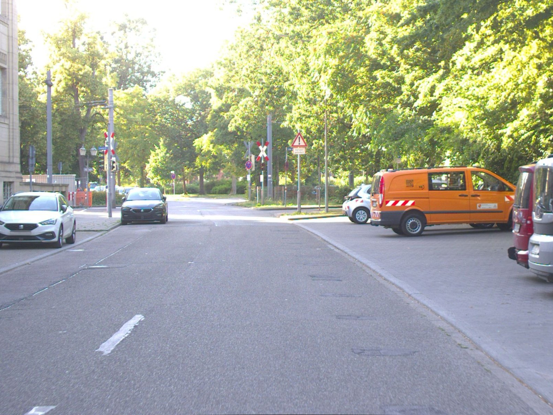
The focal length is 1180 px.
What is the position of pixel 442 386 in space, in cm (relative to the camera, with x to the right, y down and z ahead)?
(127, 136, 904)

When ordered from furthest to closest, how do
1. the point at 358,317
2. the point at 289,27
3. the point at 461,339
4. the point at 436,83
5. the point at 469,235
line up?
the point at 289,27
the point at 436,83
the point at 469,235
the point at 358,317
the point at 461,339

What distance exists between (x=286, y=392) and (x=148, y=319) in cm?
490

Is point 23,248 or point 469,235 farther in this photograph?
point 469,235

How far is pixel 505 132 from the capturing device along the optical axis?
3792cm

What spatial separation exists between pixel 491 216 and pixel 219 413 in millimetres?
27149

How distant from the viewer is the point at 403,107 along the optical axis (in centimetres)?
4440

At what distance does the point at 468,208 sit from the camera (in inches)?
1341

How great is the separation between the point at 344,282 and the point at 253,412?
36.2 ft

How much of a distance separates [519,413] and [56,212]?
77.1 ft

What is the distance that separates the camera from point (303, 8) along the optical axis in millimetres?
55840

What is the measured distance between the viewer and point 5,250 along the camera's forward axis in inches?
1115

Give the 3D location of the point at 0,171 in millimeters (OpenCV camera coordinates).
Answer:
(-9457, -1240, 40733)

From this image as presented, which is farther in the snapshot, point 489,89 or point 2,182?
point 2,182

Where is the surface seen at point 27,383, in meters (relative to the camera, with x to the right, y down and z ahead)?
(-1.93, 1.36, 9.24)

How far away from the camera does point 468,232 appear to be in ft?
111

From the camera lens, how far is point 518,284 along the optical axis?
57.6 feet

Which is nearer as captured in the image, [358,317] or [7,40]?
[358,317]

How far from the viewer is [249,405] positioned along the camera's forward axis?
821cm

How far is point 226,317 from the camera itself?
13.5 metres

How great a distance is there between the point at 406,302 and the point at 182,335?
179 inches

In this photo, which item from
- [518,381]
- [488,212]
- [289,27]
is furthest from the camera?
[289,27]

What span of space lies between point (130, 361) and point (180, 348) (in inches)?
35.2
